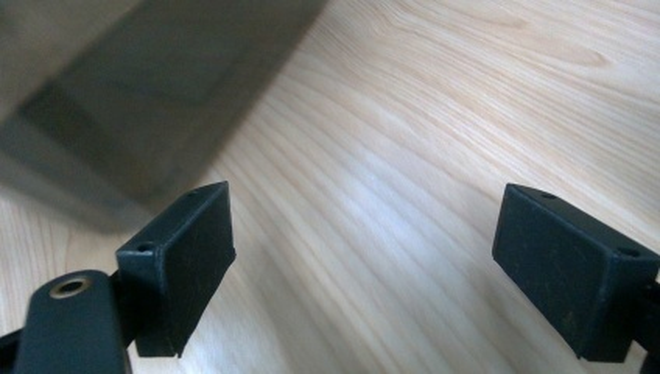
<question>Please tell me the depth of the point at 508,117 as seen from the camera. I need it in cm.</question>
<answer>14.4 cm</answer>
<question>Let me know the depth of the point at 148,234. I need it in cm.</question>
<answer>6.7 cm</answer>
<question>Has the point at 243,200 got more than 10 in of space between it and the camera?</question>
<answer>No</answer>
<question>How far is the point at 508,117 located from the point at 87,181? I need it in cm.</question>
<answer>18.4 cm</answer>
